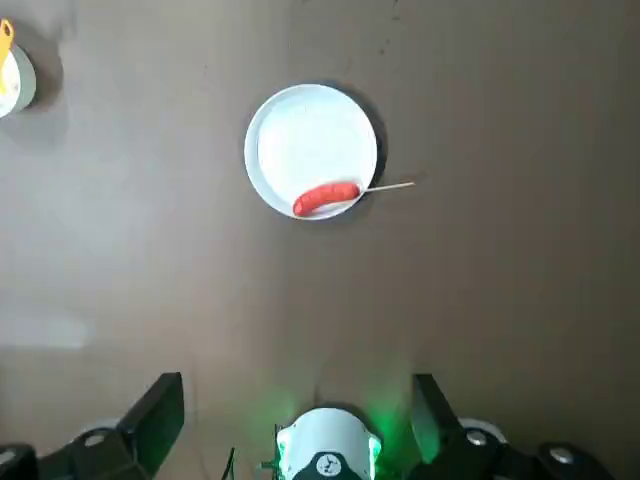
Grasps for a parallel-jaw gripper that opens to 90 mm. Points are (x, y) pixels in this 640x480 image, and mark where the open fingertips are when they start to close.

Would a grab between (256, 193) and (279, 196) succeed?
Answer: No

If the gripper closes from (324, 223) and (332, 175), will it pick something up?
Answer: Yes

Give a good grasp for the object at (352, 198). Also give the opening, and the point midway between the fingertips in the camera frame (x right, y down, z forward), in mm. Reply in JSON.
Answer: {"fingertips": [[318, 177], [346, 214]], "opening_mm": 69, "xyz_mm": [17, -66, 564]}

